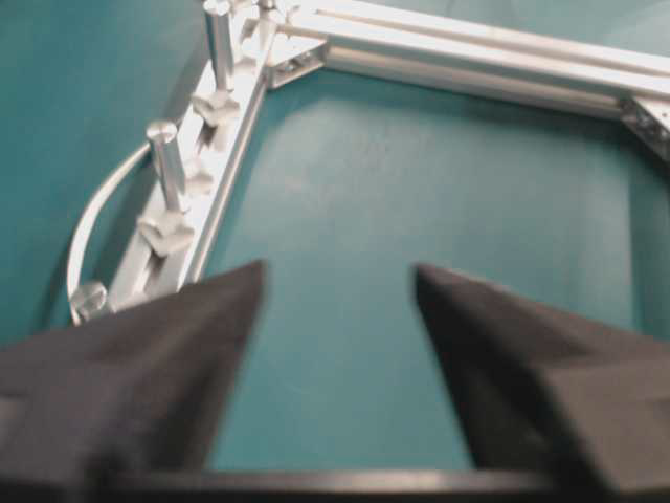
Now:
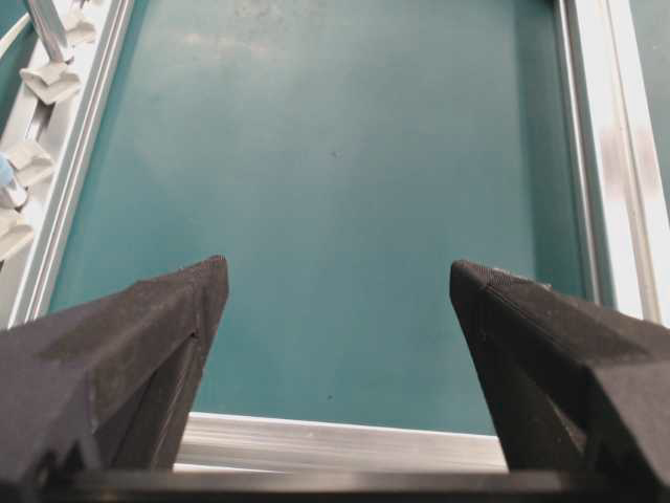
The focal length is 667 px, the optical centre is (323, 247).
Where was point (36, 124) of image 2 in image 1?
[147, 273]
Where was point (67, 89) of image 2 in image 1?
[181, 242]
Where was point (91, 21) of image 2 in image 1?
[210, 173]
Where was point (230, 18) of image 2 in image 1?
[340, 171]
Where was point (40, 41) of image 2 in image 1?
[159, 184]
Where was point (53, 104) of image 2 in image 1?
[166, 256]
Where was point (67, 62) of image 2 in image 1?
[184, 212]
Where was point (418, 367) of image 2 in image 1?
out of view
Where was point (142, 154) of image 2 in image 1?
hidden
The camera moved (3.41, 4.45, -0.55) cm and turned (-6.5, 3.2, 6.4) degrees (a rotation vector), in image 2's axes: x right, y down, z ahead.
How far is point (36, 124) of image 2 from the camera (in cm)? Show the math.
Same point in image 1: (147, 273)
Lens distortion: small
Without the rotation = (147, 273) rotated by (6.5, -3.2, -6.4) degrees = (106, 219)
Shift in y = 219 - 124 = 95 px
Pixels from centre = 219 - 247 = -28 px
Depth = (focal length · move down - pixels from centre · move ahead) / shift = (667 · 4.45 - (-28) · (-0.55)) / 95 = (2968.15 - 15.4) / 95 = 2952.75 / 95 = 31.1 cm
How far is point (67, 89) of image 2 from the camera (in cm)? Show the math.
Same point in image 1: (181, 242)
Lens distortion: small
Without the rotation = (181, 242) rotated by (6.5, -3.2, -6.4) degrees = (137, 184)
Shift in y = 184 - 89 = 95 px
Pixels from centre = 184 - 247 = -63 px
Depth = (focal length · move down - pixels from centre · move ahead) / shift = (667 · 4.45 - (-63) · (-0.55)) / 95 = (2968.15 - 34.65) / 95 = 2933.5 / 95 = 30.9 cm
